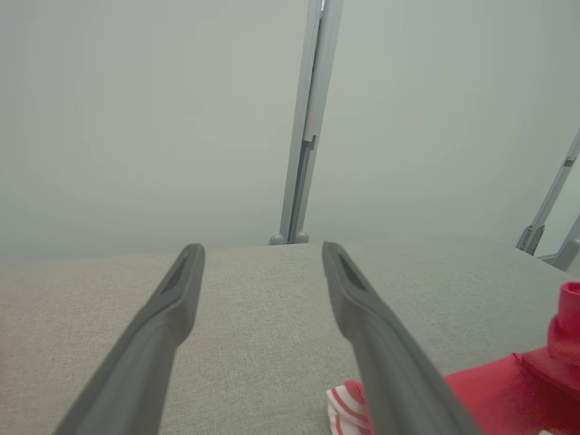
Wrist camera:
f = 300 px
* **true distance the spot at (267, 22) to the spot at (89, 53):** 33.1 cm.
* **straight-line distance the spot at (545, 244) to the spot at (88, 183):** 149.9 cm.
* **camera depth of the spot at (267, 22):** 58.4 cm.
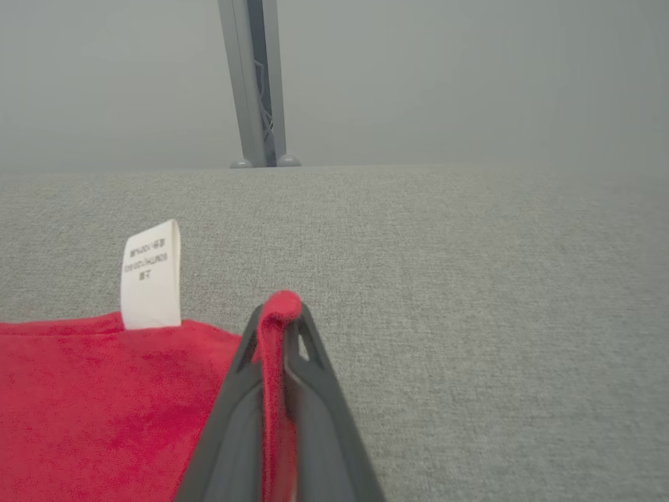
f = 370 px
* **true distance the spot at (154, 428) to the spot at (59, 408):** 3.9 cm.
* **straight-line distance the spot at (54, 179) to the spot at (492, 208):** 34.8 cm.
* **camera depth of the spot at (500, 224):** 23.8 cm.
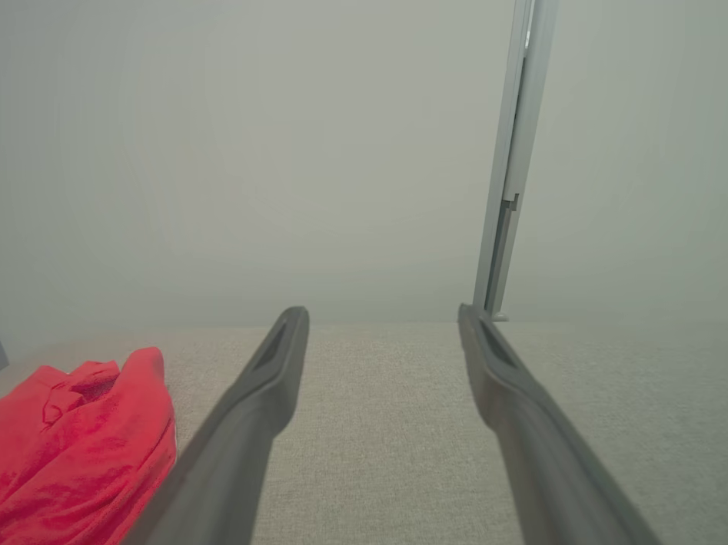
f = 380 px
* **true distance the spot at (673, 475) to the spot at (70, 273):** 88.7 cm.
* **straight-line distance the spot at (151, 80) to the spot at (207, 88):** 8.3 cm.
* **camera depth of the spot at (151, 80):** 60.8 cm.
